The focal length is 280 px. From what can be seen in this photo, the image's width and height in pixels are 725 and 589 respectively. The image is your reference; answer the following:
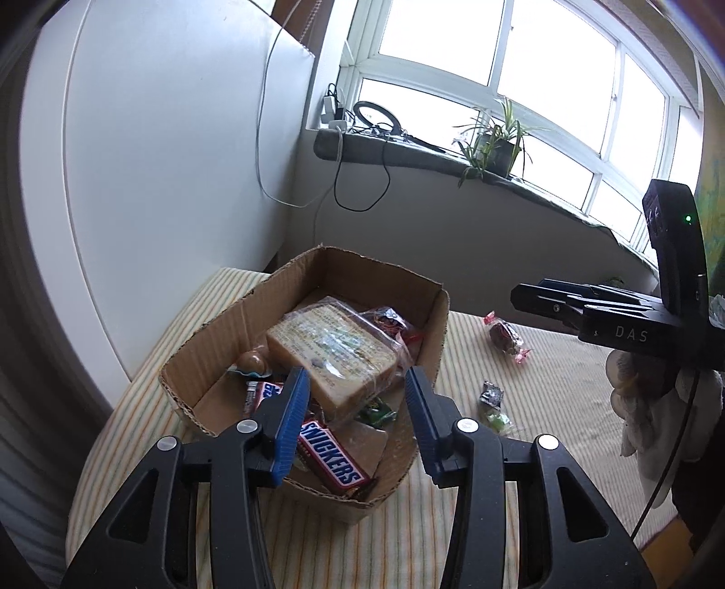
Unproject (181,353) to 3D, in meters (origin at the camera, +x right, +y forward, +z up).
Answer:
(-0.127, 0.171, -0.038)

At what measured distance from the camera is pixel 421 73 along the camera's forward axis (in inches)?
40.01

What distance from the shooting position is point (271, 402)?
8.8cm

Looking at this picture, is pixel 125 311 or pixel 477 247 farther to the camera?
pixel 477 247

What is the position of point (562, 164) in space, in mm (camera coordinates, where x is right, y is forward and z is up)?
(1239, 1194, 827)

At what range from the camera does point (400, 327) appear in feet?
0.915

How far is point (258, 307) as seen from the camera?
0.258 meters

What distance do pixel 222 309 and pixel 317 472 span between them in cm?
22.9

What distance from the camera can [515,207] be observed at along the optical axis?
663 mm

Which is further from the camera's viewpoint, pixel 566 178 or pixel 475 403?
pixel 566 178

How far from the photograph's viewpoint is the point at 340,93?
42.64 inches

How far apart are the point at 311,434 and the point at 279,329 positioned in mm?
111

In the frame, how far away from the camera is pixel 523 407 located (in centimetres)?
26.5

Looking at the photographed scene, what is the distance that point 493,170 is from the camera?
0.636 metres

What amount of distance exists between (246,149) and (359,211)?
0.387 metres

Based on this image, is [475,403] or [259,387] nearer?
[259,387]

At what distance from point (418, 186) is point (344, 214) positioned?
20.7cm

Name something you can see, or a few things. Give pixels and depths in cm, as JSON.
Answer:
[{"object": "potted plant", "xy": [493, 145], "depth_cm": 57.8}, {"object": "green candy", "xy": [496, 418], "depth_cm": 24.0}, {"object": "grey windowsill", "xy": [408, 153], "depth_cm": 62.1}, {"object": "black packet", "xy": [491, 392], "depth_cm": 26.6}, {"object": "wrapped bread pack", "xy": [330, 349], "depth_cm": 23.5}, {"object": "open cardboard box", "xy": [375, 281], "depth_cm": 34.4}]
